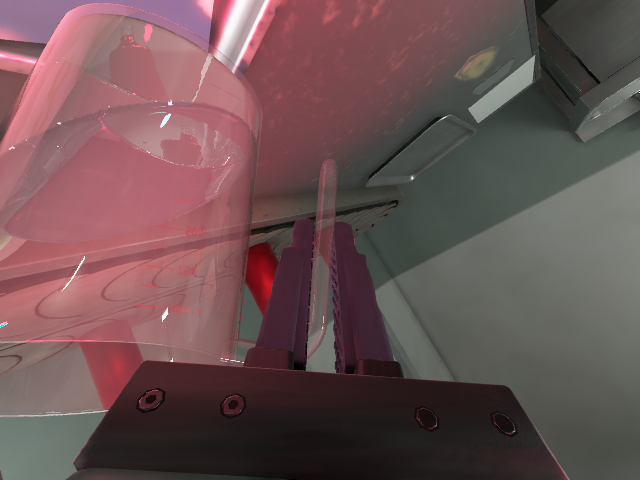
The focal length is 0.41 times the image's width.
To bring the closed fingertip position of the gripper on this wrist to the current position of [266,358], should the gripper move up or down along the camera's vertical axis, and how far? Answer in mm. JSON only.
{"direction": "down", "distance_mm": 34}

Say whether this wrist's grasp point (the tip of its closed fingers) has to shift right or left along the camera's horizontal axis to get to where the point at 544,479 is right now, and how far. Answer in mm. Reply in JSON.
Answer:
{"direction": "right", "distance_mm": 36}

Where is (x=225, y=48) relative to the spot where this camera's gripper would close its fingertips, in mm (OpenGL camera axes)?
(-79, 152, -59)

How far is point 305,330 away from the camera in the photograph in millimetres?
85

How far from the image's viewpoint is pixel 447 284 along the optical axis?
5.627ft

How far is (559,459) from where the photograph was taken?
4.996 feet

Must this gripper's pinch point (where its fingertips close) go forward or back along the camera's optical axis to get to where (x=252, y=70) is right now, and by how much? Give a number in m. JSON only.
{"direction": "forward", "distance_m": 0.100}

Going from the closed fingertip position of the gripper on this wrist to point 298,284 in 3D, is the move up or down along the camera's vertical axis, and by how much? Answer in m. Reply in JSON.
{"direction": "down", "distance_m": 0.021}

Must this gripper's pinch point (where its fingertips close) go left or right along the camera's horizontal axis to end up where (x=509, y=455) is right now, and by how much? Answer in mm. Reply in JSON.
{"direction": "right", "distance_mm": 32}

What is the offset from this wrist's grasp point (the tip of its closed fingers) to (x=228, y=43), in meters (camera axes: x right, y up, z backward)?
(-0.075, 0.154, -0.056)

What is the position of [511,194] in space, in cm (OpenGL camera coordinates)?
(98.0, 23.3, -142.5)

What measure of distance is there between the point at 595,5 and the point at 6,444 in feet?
5.858

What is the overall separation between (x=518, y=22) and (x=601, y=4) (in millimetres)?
570

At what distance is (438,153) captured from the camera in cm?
90.8

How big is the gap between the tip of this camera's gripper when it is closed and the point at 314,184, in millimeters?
453

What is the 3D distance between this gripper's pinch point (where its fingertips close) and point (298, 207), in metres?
0.423

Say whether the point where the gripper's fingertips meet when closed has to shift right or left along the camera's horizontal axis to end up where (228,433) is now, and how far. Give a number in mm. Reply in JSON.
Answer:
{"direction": "left", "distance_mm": 17}

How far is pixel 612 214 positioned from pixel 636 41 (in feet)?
2.637

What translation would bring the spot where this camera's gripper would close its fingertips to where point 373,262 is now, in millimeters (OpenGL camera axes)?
(364, -158, -1734)

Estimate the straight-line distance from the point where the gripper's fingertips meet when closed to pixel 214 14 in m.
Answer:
0.184
